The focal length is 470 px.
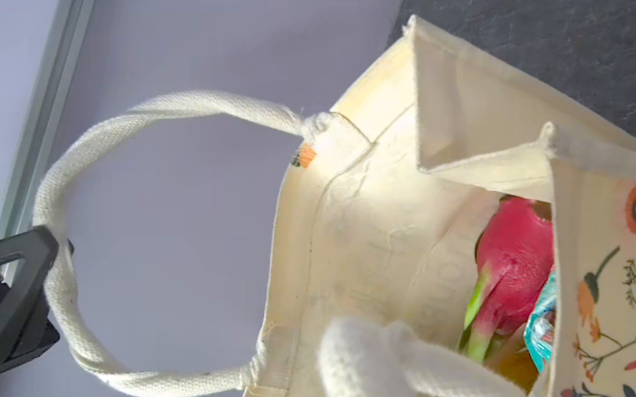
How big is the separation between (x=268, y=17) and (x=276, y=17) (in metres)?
0.013

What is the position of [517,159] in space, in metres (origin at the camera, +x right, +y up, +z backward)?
(0.078, 0.014, -0.174)

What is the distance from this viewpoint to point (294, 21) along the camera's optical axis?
76.8 centimetres

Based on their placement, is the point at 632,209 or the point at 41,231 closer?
the point at 632,209

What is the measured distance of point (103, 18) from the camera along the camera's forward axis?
653mm

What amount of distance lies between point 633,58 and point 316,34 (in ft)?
1.581

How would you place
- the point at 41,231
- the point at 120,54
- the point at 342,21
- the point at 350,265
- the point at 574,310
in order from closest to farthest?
the point at 574,310, the point at 41,231, the point at 350,265, the point at 120,54, the point at 342,21

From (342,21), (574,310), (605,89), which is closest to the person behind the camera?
(574,310)

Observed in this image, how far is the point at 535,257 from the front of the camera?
0.320 meters

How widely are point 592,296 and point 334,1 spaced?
28.10 inches

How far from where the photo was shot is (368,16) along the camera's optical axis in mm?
826

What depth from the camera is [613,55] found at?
0.447 m

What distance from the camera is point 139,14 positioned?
2.197 feet

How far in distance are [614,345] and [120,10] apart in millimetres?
659

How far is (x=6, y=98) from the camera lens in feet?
2.049

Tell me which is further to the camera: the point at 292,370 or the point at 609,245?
the point at 292,370

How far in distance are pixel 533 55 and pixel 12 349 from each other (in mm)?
538

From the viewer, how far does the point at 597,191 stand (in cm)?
16.1

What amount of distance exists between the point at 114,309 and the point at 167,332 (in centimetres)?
8.2

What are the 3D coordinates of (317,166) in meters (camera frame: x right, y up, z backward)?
(0.003, 0.019, -0.330)

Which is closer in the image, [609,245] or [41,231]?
[609,245]

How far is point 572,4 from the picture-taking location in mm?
503

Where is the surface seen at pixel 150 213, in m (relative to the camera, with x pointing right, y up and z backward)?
(-0.224, -0.025, -0.716)
